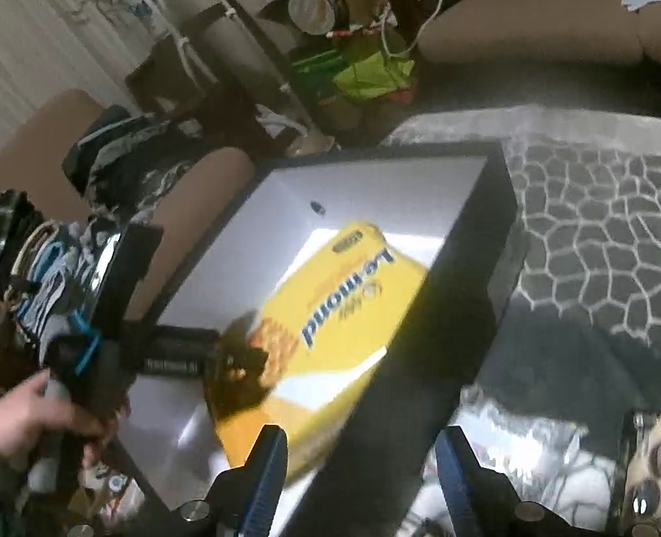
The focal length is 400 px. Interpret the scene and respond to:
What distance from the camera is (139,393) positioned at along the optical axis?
1.220ft

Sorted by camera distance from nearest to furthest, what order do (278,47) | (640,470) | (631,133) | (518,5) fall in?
(640,470), (631,133), (518,5), (278,47)

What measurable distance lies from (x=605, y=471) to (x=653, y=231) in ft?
0.713

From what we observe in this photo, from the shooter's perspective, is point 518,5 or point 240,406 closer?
point 240,406

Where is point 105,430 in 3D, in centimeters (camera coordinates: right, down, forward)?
(-16.2, 10.7, 23.4)

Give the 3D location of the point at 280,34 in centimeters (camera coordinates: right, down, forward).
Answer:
(-26.0, -114.5, 170.8)

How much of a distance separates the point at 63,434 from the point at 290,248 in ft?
1.125

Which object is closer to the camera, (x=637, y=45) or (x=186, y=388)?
(x=186, y=388)

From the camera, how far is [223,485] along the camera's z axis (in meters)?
0.085

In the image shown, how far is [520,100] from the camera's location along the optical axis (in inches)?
36.63

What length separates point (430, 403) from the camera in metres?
0.231

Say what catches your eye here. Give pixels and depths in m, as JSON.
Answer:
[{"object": "black bin", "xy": [475, 314], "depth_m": 0.259}]

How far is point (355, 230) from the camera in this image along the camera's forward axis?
1.144ft

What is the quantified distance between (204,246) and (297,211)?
0.425ft

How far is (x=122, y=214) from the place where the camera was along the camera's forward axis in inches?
37.71

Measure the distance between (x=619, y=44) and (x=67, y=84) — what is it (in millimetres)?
1695

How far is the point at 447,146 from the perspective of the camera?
30.1 centimetres

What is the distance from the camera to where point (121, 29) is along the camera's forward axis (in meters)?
1.153
